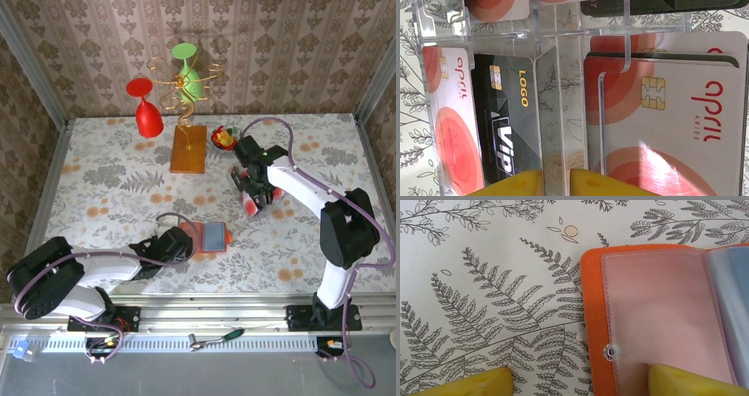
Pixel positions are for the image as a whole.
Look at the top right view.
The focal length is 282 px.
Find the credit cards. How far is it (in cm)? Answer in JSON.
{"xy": [666, 140], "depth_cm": 9.7}
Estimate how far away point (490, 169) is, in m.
0.140
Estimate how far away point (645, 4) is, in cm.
9.5
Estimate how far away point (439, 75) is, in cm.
14.9
